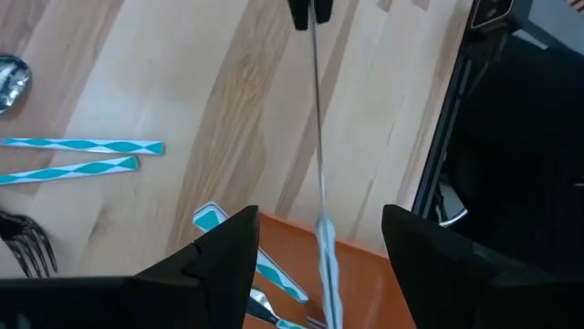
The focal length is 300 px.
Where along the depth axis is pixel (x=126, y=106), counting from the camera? Around 23.5 cm.
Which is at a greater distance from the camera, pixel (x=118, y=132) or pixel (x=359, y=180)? Pixel (x=359, y=180), I'd say.
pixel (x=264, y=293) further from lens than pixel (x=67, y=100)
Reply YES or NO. YES
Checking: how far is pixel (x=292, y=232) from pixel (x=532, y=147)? The distance is about 32.3 cm.
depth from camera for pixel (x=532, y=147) 36.4 cm.
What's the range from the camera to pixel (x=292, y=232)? Looks like 27.3 cm.
